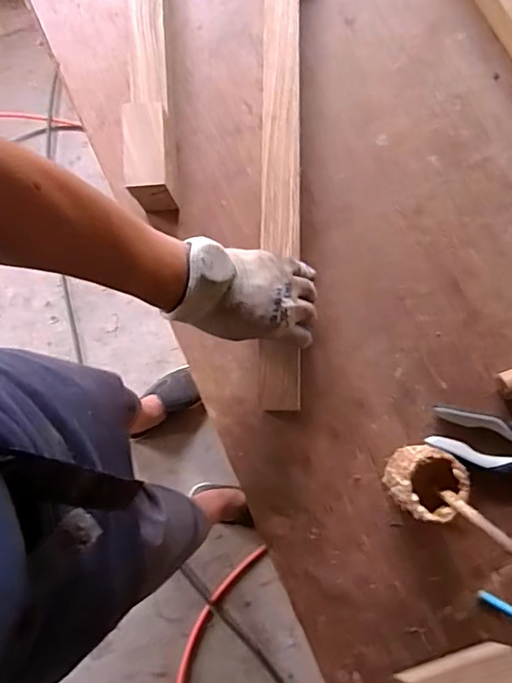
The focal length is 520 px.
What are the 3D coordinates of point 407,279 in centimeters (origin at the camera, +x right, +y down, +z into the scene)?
(18.8, -7.7, 60.9)

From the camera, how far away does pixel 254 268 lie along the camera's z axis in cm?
50.1

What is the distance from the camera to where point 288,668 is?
1.344 meters

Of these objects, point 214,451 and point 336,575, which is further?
point 214,451

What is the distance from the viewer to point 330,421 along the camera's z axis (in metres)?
0.593

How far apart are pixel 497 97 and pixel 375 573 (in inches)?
23.82

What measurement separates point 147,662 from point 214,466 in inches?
19.74

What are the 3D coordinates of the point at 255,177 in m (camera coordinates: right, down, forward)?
(0.003, -0.210, 0.646)

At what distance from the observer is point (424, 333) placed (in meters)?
0.598

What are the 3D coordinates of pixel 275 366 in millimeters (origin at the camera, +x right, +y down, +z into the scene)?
(26, 25, 573)

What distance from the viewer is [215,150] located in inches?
25.88

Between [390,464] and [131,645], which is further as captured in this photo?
[131,645]

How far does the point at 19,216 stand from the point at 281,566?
43.4cm

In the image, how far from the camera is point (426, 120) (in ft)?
2.080

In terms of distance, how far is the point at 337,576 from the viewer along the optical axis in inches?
22.38

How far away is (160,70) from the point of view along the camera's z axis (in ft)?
2.066

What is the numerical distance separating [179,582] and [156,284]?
1156 millimetres

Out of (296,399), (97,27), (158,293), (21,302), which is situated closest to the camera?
(158,293)

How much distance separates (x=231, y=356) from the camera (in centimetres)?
60.7

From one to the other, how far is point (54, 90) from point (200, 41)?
1.172 metres

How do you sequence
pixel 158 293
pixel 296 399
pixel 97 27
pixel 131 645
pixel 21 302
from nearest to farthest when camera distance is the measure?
1. pixel 158 293
2. pixel 296 399
3. pixel 97 27
4. pixel 131 645
5. pixel 21 302

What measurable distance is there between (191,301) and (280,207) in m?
0.191
